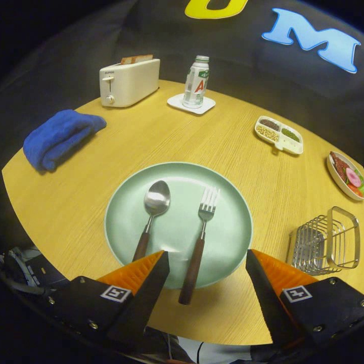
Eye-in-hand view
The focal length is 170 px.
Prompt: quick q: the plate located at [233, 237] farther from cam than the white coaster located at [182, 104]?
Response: No

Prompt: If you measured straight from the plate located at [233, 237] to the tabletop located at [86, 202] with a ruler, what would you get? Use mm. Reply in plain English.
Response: The direct distance between the plate located at [233, 237] and the tabletop located at [86, 202] works out to 233 millimeters.

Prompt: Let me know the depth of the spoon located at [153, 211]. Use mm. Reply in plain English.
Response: The spoon located at [153, 211] has a depth from the camera of 221 millimeters.

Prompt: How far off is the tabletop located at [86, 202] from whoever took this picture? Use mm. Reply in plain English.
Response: In camera coordinates, the tabletop located at [86, 202] has a depth of 238 millimeters.

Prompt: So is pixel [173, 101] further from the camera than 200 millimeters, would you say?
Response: Yes

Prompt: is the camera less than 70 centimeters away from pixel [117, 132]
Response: Yes

